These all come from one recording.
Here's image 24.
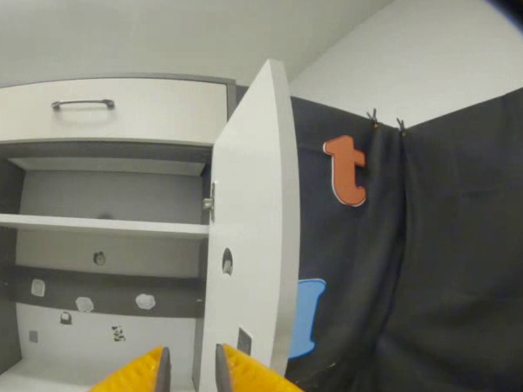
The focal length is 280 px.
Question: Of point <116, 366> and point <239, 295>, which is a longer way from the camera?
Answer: point <116, 366>

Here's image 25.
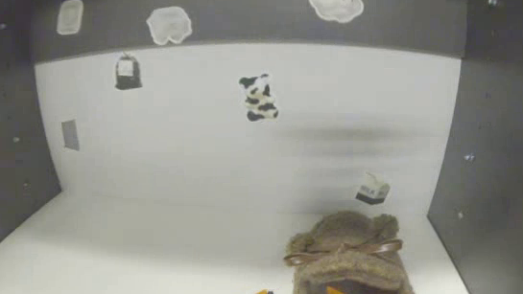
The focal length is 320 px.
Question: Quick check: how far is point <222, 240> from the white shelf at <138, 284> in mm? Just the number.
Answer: 101

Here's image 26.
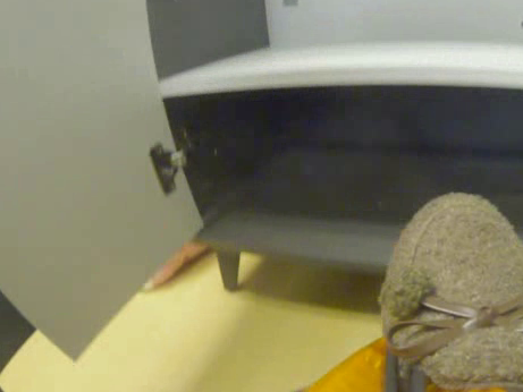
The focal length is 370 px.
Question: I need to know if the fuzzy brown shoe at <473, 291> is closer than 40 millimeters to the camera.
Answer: no

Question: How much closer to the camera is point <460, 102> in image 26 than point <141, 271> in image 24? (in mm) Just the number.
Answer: 156

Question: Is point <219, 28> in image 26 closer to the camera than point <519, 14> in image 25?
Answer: no

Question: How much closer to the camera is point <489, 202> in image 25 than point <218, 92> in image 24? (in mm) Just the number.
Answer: 294

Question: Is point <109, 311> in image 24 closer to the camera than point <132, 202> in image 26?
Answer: no

